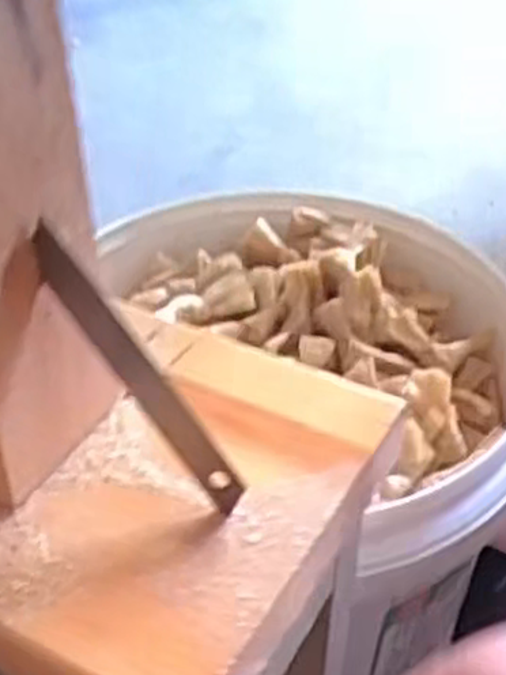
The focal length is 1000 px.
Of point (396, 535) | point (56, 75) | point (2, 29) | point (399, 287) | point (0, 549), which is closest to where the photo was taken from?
point (2, 29)

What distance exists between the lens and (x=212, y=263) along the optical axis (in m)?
0.67

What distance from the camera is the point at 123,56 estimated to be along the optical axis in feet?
5.36

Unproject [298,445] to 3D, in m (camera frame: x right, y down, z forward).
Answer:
(0.015, 0.036, 0.327)

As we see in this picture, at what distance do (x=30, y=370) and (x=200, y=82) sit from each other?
4.499 ft

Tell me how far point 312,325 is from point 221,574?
356mm

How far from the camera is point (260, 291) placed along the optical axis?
0.66 meters

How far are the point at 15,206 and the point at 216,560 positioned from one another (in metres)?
0.12

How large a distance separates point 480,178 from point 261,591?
107.9 cm

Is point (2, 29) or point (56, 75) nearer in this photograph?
point (2, 29)

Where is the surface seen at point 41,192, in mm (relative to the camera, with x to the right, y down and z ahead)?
(-58, -39, 272)

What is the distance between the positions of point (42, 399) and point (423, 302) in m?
0.39

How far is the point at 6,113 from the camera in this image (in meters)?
0.25

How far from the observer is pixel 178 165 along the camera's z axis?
1399 millimetres

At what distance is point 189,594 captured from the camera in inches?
10.99

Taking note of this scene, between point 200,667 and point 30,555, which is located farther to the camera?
point 30,555

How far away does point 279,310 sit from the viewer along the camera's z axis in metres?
0.65

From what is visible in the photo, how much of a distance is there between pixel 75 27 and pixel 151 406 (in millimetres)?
1479

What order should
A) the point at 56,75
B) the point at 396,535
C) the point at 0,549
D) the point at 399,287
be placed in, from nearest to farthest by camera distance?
the point at 56,75 < the point at 0,549 < the point at 396,535 < the point at 399,287

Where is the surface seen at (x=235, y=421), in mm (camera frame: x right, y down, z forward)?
(-6, 28, 336)

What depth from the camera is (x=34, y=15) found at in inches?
9.85

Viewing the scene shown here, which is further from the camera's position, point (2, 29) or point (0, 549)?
point (0, 549)

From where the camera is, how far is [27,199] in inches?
10.54
